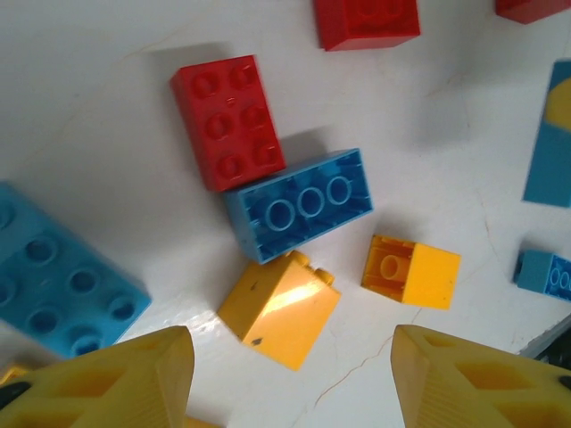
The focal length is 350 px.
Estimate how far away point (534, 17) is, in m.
0.244
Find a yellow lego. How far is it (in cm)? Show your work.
Position in the image: (279, 308)
Edge pixels: (254, 348), (306, 258)
Size in pixels = √((306 - 254)² + (348 - 258)²) = 104 px
True size ≈ 4.1 cm
Depth = focal length · true size / size in pixels = 350 · 4.1 / 104 = 13.8 cm
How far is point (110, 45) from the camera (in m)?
0.131
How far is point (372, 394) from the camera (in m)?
0.213
